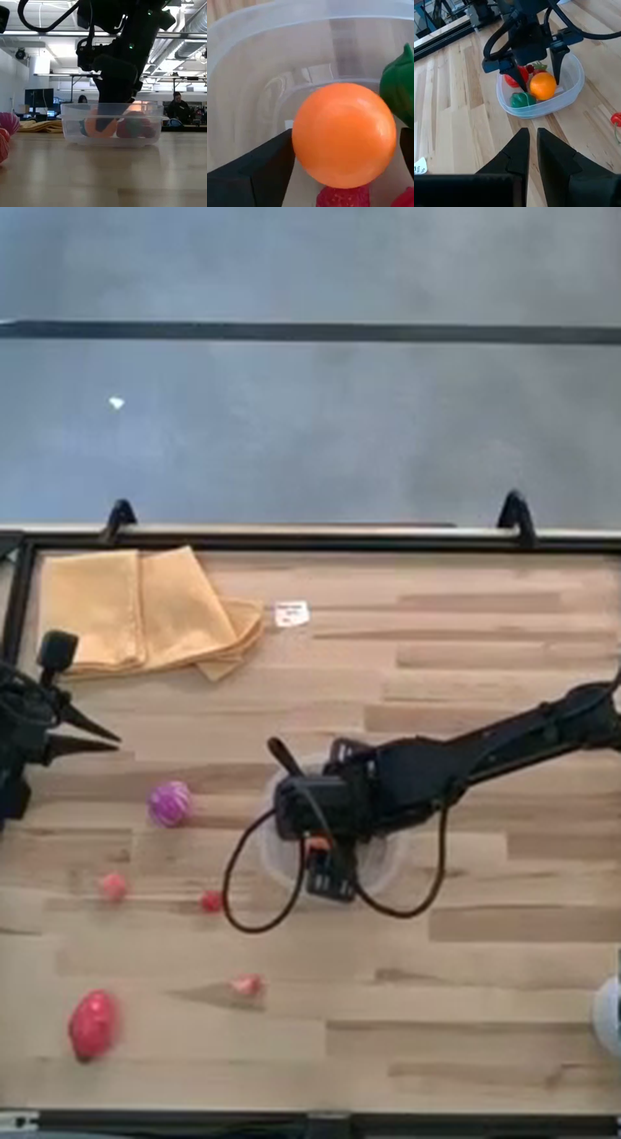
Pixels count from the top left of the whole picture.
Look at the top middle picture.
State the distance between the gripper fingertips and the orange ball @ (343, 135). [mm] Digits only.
30
